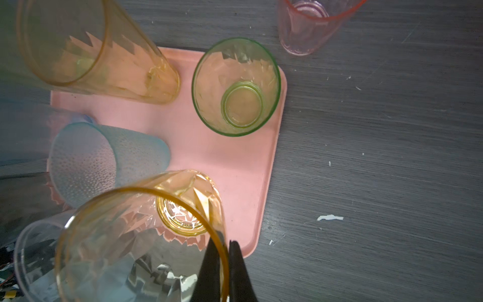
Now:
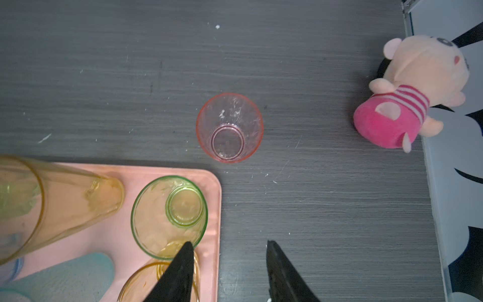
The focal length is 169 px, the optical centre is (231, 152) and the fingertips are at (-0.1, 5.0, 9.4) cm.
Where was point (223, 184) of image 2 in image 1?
[288, 84]
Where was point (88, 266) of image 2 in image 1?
[149, 140]
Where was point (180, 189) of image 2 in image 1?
[240, 86]
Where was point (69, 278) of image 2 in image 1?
[134, 139]
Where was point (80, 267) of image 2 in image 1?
[143, 139]
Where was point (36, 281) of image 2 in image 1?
[109, 130]
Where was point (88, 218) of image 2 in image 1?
[143, 92]
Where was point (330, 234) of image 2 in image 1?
[422, 164]
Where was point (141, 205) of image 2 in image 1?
[201, 76]
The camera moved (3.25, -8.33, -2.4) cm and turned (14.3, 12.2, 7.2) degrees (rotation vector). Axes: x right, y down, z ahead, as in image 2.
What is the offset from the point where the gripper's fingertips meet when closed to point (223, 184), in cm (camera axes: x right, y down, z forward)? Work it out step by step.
In image 1: (288, 84)
Lens distortion: small, but non-square pixels can throw off triangulation
Estimated depth: about 28.7 cm
Right of the camera: about -1.4 cm
Down from the camera: about 5.0 cm
From the fingertips = (right, down, depth) - fingertips = (-1.4, 5.0, 28.7) - (-0.1, 5.0, 9.4) = (-1.3, 0.0, 19.3) cm
Is that point where the fingertips would close? no
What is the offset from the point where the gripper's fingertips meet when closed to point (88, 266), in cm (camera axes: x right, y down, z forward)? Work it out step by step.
In image 1: (149, 140)
Lens distortion: small, but non-square pixels can throw off triangulation
Estimated depth: about 21.6 cm
Right of the camera: about -18.2 cm
Down from the camera: about 13.7 cm
From the fingertips = (right, down, depth) - fingertips = (-18.2, 13.7, 21.6) - (-0.1, 5.0, 9.4) = (-18.1, 8.7, 12.2) cm
Is that point where the fingertips would close? no
